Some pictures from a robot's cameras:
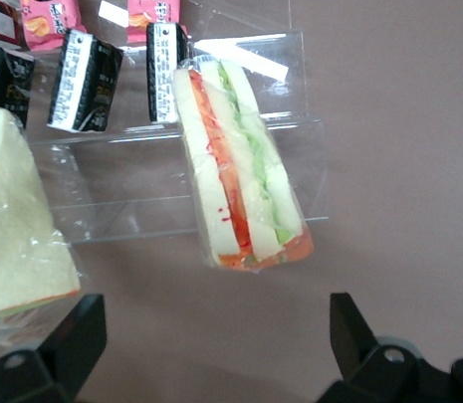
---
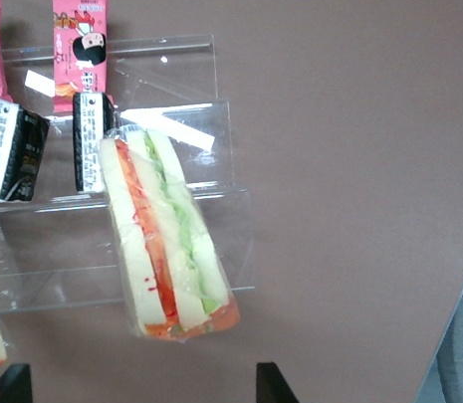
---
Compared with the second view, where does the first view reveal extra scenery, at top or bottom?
bottom
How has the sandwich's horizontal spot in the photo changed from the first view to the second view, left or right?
left
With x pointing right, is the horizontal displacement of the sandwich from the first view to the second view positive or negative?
negative
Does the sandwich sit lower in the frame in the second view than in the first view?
yes
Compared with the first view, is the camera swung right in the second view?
yes
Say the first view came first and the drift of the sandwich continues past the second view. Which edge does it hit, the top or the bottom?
the bottom
